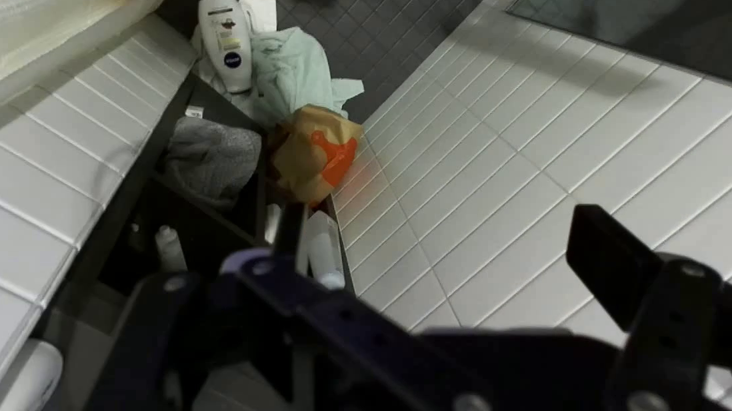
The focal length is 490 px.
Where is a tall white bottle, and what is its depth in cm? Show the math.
Location: (223, 25)
Endpoints: (204, 48), (249, 37)
Apparent span = √((249 - 204)² + (48 - 37)²) = 46 px
Physical span ≈ 11.0 cm
Distance from the camera = focal length × physical span / apparent span = 490 × 11.0 / 46 = 117.2 cm
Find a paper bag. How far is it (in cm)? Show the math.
Location: (315, 153)
Endpoints: (292, 194), (333, 112)
Apparent span = √((333 - 292)² + (194 - 112)²) = 92 px
Physical span ≈ 19.9 cm
Distance from the camera = focal length × physical span / apparent span = 490 × 19.9 / 92 = 106.0 cm
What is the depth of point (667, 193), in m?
0.568
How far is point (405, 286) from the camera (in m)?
0.812
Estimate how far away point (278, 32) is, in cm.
121.8
